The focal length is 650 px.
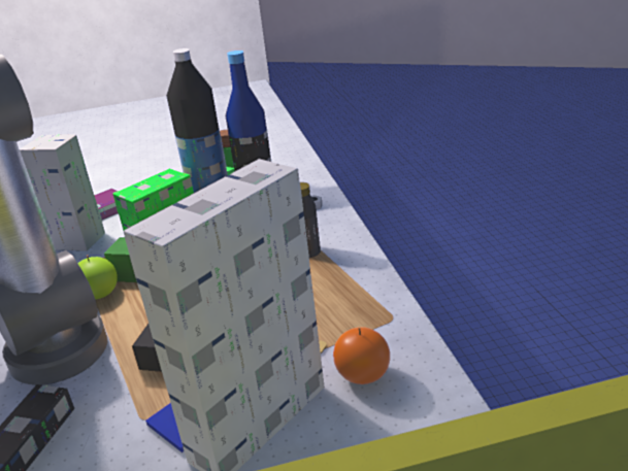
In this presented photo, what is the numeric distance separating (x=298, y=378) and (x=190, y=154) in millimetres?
619

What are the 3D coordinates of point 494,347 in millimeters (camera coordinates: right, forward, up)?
(492, 1778, -307)

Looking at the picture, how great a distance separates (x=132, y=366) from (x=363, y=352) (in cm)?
33.5

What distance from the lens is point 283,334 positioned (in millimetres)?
734

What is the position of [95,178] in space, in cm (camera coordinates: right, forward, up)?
(-51.2, 152.4, 13.3)

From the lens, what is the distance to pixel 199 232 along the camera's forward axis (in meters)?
0.595

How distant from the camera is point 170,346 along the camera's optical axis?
64.0 centimetres

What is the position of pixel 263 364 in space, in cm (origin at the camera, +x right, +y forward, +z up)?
(-5.6, 71.9, -14.2)

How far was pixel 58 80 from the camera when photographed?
6.468 feet

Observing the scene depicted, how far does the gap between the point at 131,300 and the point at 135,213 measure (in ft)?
0.665

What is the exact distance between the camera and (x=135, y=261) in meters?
0.607

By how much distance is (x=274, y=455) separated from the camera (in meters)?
0.744

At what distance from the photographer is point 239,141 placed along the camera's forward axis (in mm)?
1231

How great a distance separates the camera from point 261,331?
27.62 inches

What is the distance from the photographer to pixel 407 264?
2188 millimetres
